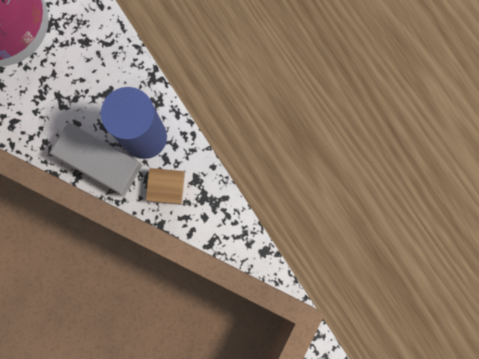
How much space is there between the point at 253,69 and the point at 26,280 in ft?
2.771

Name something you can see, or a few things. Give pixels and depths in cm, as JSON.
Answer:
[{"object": "block", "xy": [165, 186], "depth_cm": 47.8}]

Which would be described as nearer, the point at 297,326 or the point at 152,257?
the point at 297,326

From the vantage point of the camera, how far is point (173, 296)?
1.574ft

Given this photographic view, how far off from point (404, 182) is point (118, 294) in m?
0.851

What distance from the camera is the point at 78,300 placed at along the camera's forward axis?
0.479 meters

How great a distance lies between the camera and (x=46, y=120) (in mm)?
496

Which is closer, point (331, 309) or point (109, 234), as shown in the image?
point (109, 234)

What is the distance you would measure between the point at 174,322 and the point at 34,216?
0.117 meters

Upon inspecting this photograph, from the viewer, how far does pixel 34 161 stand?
49.2 cm

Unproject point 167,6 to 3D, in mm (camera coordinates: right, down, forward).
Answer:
(-127, -305, 1279)

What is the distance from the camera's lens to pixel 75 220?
485 millimetres

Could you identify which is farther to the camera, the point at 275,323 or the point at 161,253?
the point at 275,323

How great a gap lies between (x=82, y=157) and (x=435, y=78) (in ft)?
3.031

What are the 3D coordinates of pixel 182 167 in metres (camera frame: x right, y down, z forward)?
(-0.039, -0.008, 0.492)

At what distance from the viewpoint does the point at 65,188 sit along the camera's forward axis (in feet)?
1.362

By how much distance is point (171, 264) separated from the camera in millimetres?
482

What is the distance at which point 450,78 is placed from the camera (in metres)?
1.267
